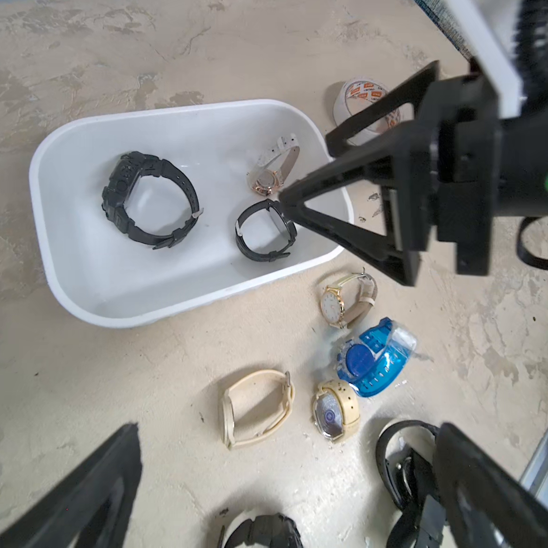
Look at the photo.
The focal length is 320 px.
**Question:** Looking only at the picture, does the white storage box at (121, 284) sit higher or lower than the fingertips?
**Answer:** Higher

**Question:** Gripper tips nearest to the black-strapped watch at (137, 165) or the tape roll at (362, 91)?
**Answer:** The black-strapped watch

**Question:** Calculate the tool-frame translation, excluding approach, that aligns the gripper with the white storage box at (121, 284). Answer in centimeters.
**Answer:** 14.5 centimeters to the left, 5.5 centimeters down

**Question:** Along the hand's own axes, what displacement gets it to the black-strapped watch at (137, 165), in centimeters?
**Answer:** 13.0 centimeters to the left, 3.2 centimeters up, 21.2 centimeters forward

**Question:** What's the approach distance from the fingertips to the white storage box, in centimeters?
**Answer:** 17.2 centimeters

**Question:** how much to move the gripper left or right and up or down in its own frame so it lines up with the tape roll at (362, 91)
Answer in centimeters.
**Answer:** 9.9 centimeters to the right, 8.4 centimeters up

